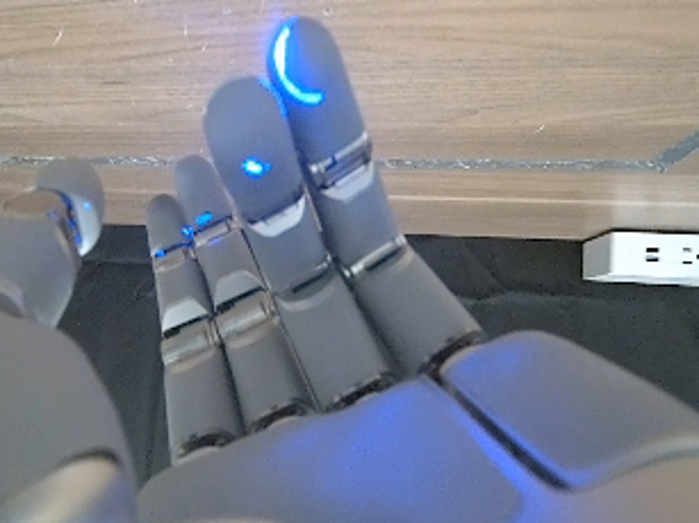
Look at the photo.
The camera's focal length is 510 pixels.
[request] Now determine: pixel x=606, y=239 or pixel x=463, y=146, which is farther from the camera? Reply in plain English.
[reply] The more distant is pixel x=606, y=239.
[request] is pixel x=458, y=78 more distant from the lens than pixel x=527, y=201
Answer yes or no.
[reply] No
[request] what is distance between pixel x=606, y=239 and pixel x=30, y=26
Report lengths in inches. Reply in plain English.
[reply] My estimate is 22.4 in.
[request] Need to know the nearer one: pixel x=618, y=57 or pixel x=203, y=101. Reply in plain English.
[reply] Pixel x=618, y=57.
